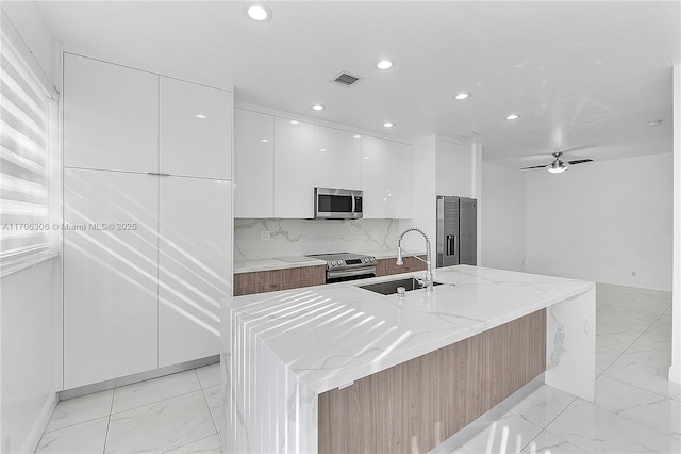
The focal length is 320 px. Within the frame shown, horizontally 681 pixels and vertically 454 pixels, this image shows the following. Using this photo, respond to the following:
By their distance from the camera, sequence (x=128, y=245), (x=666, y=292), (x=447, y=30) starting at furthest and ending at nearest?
(x=666, y=292) → (x=128, y=245) → (x=447, y=30)

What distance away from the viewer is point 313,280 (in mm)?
3469

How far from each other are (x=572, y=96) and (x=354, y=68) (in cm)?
214

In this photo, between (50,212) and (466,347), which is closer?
(466,347)

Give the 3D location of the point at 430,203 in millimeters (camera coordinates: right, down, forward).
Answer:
(1257, -335, 4473)

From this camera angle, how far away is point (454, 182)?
4.67 meters

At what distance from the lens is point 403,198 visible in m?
4.64

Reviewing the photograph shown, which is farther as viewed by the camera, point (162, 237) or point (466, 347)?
point (162, 237)

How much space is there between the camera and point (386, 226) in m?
4.96

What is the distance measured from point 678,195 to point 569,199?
15.8ft

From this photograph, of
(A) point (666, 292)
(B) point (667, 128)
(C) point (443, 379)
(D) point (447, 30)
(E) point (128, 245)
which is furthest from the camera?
(A) point (666, 292)

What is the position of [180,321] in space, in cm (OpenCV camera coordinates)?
(-133, 78, 267)

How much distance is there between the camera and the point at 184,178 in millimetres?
2678

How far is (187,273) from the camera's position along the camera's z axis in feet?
8.80

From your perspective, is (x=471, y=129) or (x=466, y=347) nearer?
(x=466, y=347)

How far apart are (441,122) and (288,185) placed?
1.99 m

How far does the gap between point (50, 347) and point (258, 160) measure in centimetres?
222

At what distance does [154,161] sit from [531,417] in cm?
327

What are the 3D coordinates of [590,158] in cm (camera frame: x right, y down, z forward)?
(455, -125, 584)

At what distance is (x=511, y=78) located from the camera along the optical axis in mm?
2658

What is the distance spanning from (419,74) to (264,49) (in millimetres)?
1230

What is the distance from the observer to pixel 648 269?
580cm

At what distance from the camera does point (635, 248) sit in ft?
19.5
